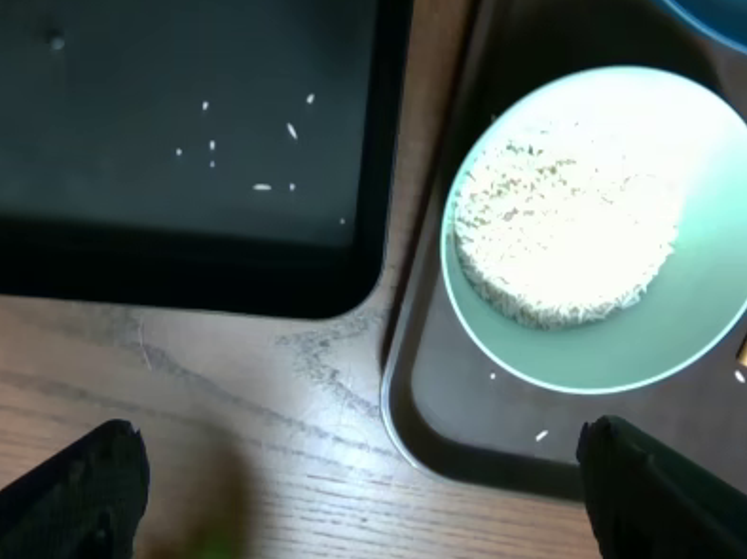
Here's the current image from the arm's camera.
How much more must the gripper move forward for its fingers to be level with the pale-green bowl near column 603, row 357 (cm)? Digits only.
13.0

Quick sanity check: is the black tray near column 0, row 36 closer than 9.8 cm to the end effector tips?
no

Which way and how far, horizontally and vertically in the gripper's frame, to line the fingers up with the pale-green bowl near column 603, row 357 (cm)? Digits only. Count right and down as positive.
[10.0, 8.1]

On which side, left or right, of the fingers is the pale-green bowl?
right

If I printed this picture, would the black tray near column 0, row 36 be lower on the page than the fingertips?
no

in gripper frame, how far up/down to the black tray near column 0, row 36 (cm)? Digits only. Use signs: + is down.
-3.7

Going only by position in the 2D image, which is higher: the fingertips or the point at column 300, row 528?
the fingertips

